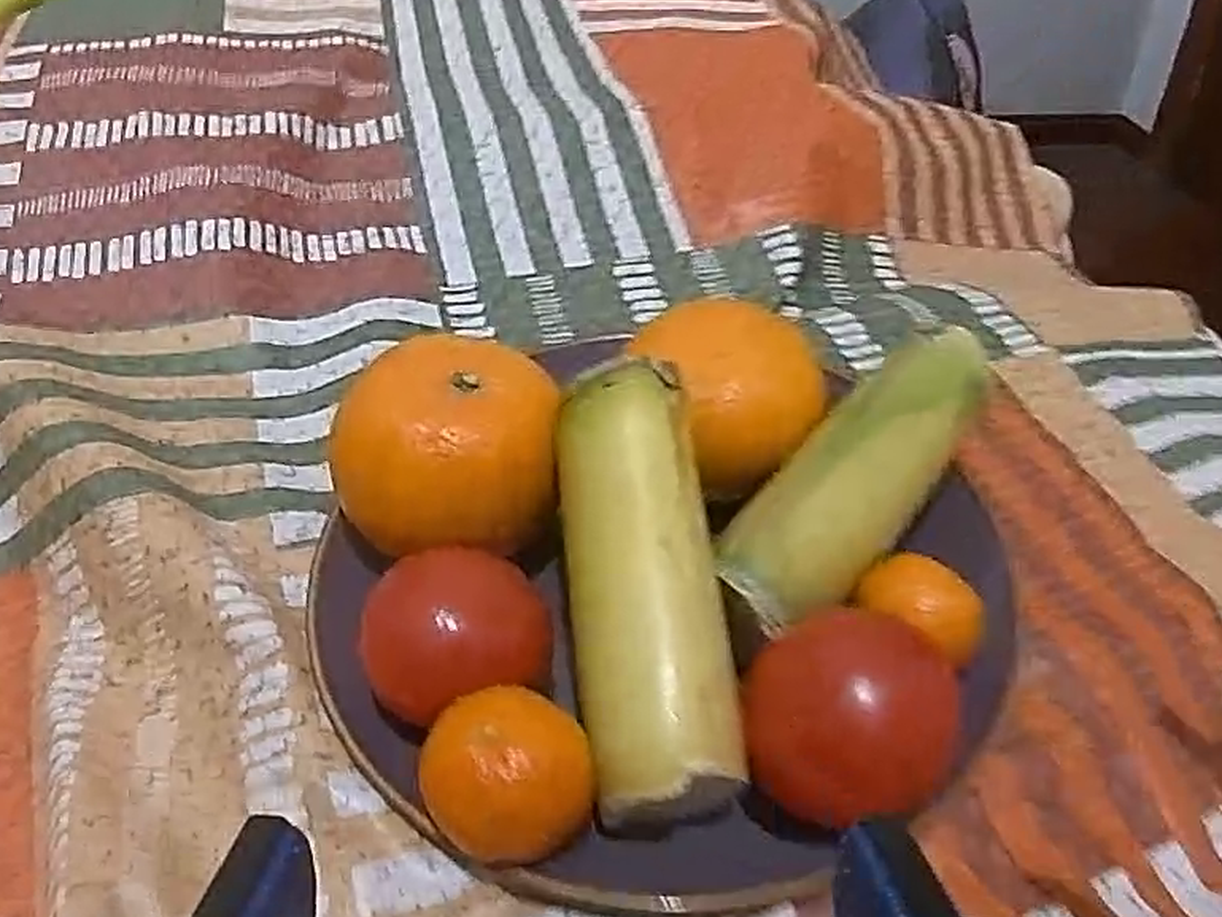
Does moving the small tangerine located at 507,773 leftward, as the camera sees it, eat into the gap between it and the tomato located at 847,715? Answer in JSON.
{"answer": "no"}
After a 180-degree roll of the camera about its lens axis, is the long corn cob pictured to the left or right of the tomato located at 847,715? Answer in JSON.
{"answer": "right"}
